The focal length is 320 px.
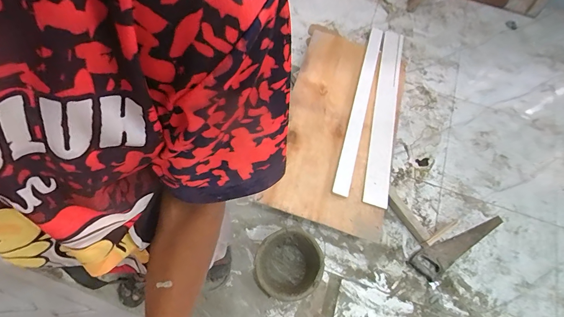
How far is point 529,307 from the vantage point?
1181 millimetres

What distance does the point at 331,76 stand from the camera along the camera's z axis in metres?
1.474

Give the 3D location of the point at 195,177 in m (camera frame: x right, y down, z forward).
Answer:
(-0.079, 0.017, 0.287)

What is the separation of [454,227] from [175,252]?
49.39 inches

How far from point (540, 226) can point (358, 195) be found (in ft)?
2.571

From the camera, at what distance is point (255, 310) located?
1.156 m

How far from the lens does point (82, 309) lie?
0.906 meters

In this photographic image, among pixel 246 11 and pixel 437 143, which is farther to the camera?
pixel 437 143

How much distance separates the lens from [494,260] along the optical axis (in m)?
1.252

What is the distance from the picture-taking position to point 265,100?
24.1cm

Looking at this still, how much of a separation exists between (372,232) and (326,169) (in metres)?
0.297

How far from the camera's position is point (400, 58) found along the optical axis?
1.587m

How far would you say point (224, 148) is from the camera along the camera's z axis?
27.0cm

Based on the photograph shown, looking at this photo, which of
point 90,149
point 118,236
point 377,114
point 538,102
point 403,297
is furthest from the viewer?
point 538,102

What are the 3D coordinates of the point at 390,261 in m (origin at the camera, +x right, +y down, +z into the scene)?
(0.426, 0.404, 1.243)

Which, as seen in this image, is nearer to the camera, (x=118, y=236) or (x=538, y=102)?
(x=118, y=236)

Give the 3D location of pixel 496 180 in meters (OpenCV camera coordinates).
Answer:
(0.937, 0.096, 1.383)

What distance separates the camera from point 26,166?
19.5cm

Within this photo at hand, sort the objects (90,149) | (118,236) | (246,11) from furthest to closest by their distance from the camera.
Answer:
(118,236) → (90,149) → (246,11)

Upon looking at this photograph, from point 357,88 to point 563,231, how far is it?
1.030 metres

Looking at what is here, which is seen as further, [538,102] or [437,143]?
[538,102]

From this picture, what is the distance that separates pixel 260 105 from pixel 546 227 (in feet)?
5.144

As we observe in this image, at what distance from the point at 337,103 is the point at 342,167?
29.6 centimetres
